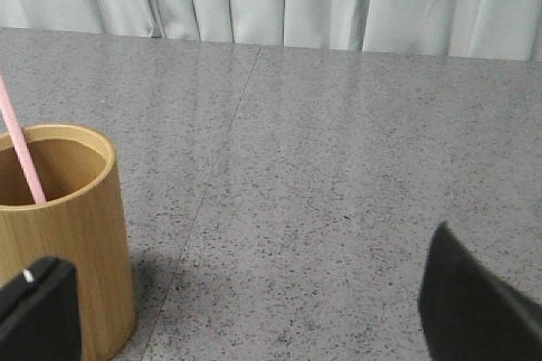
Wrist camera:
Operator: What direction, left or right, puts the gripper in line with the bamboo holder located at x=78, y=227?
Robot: left
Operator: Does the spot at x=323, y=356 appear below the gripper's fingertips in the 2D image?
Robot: yes
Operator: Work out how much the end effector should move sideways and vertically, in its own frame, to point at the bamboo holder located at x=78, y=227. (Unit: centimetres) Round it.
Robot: left: 8, down: 7
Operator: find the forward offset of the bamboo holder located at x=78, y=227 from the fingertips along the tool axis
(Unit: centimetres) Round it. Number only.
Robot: 15
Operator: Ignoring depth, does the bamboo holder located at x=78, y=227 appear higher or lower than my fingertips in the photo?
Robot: higher
